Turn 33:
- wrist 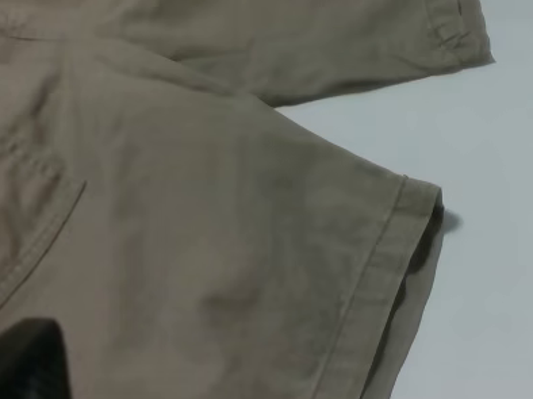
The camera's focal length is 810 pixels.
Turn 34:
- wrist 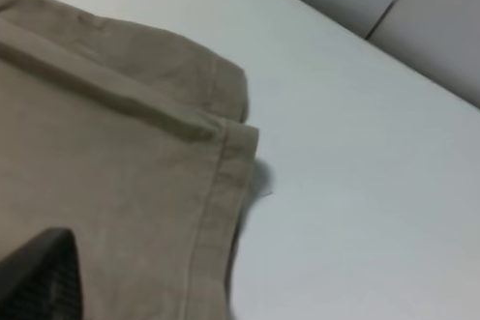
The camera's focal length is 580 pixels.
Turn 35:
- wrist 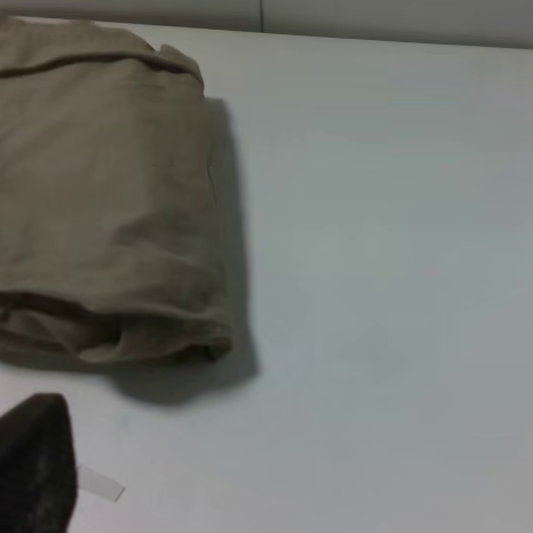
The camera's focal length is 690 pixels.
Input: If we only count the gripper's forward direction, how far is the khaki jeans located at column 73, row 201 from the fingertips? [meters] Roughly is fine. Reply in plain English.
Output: Counting only the direction the gripper points, the khaki jeans located at column 73, row 201 is ahead of the jaw tips by 0.27 m.
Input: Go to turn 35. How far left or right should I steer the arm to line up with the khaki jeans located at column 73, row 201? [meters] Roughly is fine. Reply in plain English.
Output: For the fingers to line up with the khaki jeans located at column 73, row 201, the hand should shift 0.14 m left.
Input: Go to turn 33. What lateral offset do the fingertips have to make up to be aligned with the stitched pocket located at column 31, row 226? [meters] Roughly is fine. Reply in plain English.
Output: The lateral move that lines the hand up with the stitched pocket located at column 31, row 226 is 0.17 m left.
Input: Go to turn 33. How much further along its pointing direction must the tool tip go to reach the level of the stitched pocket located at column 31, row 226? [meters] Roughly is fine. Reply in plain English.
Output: The axial distance from the jaws to the stitched pocket located at column 31, row 226 is 0.28 m.
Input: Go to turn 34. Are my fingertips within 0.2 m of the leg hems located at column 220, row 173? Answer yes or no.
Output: No.
